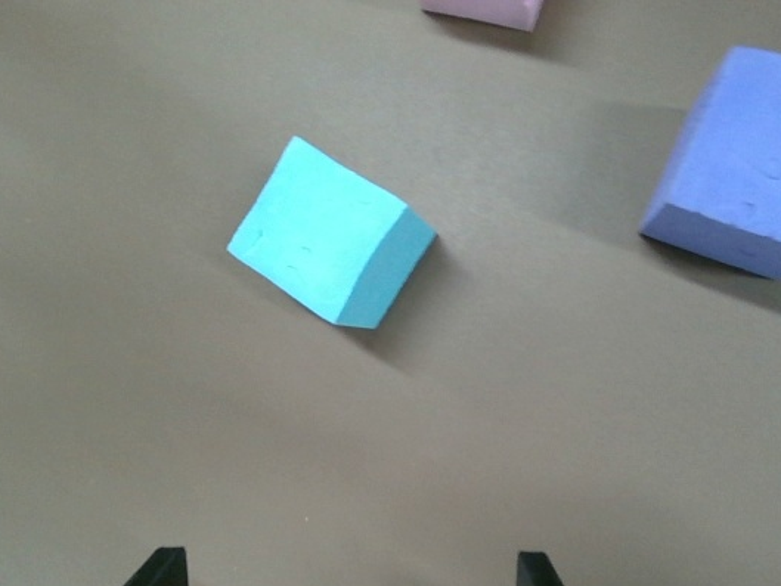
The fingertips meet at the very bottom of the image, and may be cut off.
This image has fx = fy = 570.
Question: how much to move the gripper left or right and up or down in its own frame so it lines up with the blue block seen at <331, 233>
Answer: left: 1.6 centimeters / up: 10.2 centimeters

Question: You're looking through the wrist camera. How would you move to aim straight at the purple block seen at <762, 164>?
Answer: right: 14.1 centimeters / up: 12.3 centimeters

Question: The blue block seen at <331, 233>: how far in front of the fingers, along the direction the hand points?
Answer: approximately 9.5 centimeters

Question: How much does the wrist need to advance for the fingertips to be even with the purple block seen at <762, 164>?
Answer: approximately 4.9 centimeters

